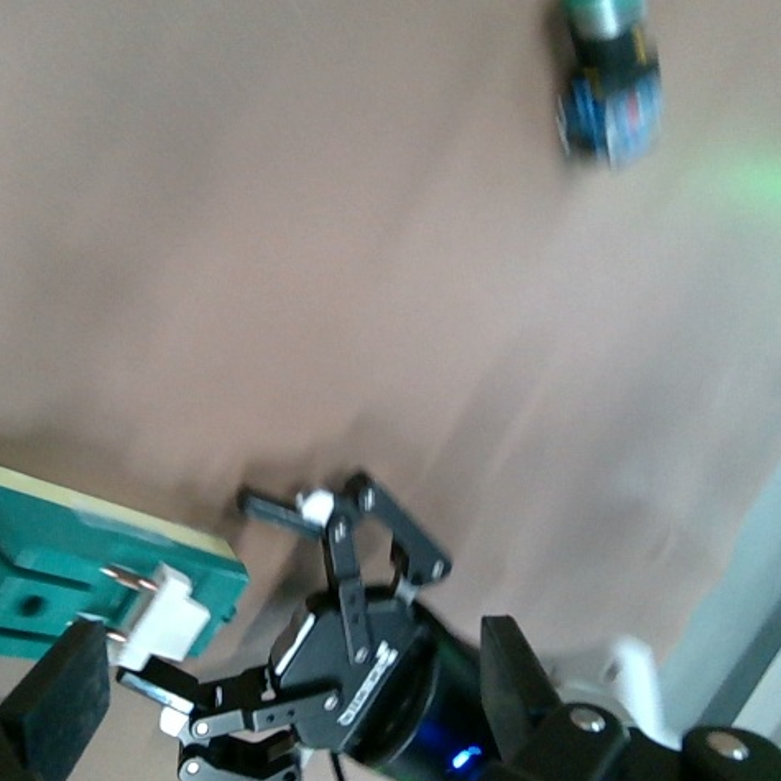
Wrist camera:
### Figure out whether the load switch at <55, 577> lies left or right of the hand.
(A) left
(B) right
A

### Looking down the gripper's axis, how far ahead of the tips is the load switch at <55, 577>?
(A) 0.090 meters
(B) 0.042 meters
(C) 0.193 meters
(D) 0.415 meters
B

